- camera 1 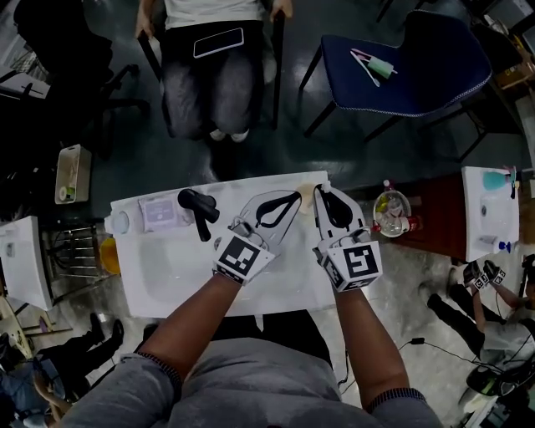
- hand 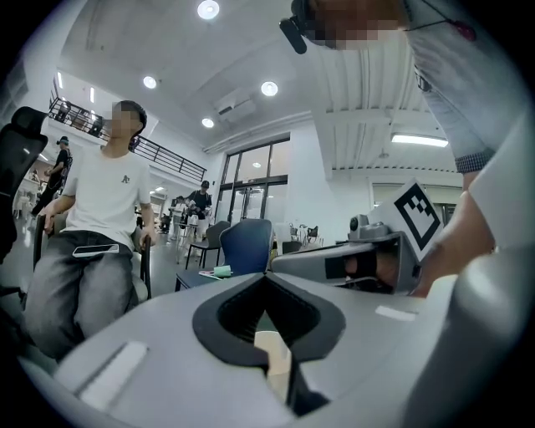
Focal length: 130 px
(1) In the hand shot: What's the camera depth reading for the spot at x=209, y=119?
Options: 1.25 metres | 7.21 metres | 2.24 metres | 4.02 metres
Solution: 4.02 metres
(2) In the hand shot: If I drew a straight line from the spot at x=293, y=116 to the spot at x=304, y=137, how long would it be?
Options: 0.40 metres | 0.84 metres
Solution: 0.84 metres
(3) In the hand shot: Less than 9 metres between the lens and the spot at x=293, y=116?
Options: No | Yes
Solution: Yes
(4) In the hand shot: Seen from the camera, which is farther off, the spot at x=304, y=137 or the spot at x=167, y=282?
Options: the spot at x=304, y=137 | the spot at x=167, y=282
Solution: the spot at x=304, y=137
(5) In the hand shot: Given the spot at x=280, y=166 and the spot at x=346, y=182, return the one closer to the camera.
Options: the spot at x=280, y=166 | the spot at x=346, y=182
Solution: the spot at x=346, y=182
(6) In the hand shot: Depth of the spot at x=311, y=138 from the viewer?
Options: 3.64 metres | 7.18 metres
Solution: 3.64 metres
